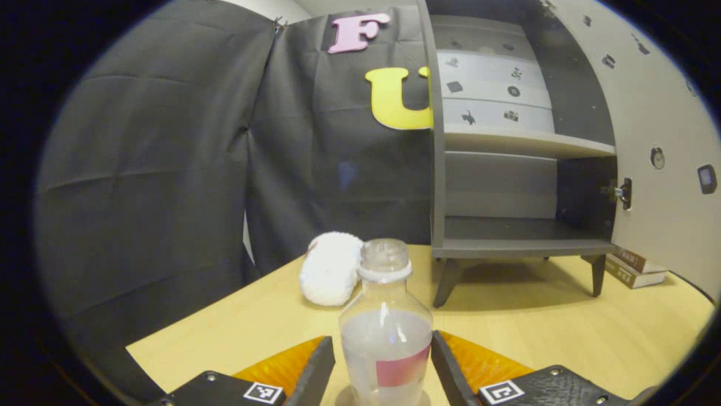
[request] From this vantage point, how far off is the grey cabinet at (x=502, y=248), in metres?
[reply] Roughly 0.325 m.
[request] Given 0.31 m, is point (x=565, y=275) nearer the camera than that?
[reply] No.
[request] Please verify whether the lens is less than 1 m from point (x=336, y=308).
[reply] Yes.
